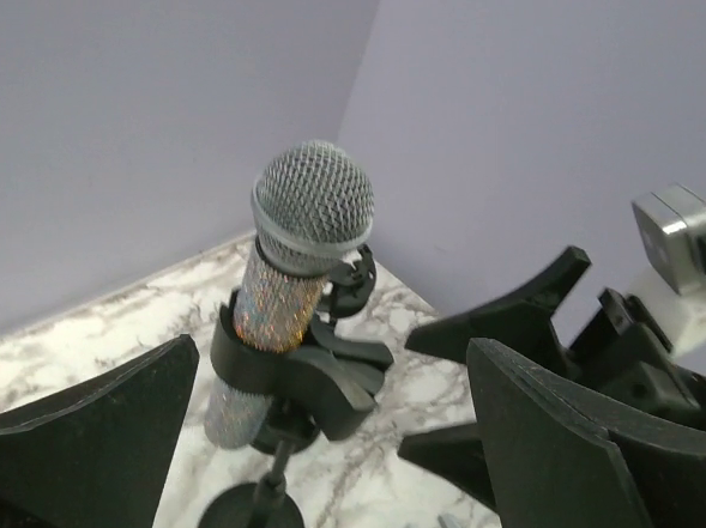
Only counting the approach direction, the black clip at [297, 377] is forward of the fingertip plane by 4.5 cm.
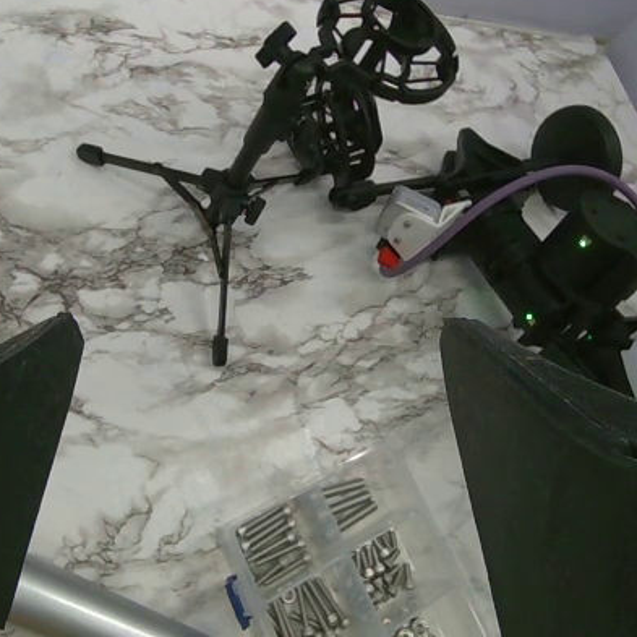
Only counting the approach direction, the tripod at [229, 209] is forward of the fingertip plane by 23.2 cm.
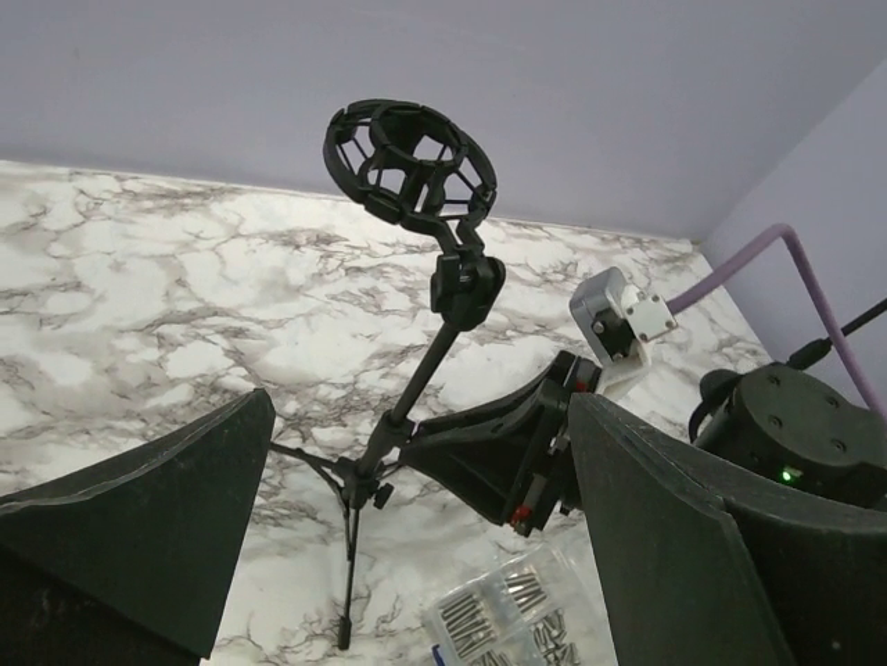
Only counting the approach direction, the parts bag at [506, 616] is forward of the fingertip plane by 3.3 cm.
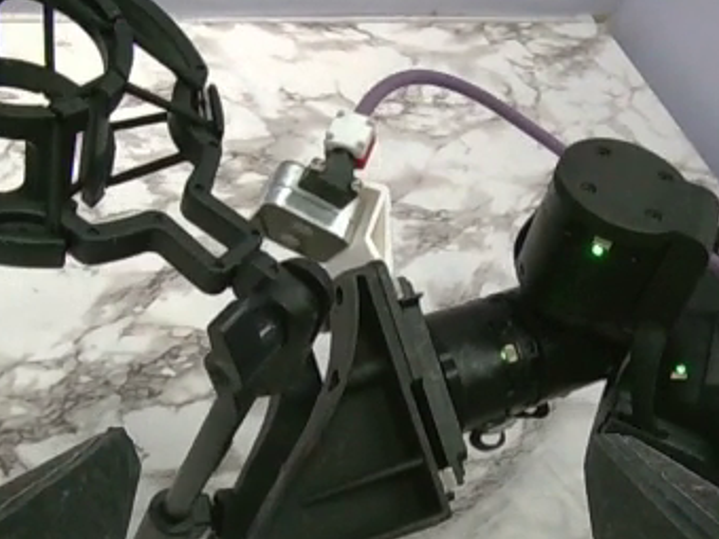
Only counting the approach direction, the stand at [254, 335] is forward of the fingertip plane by 4.1 cm.
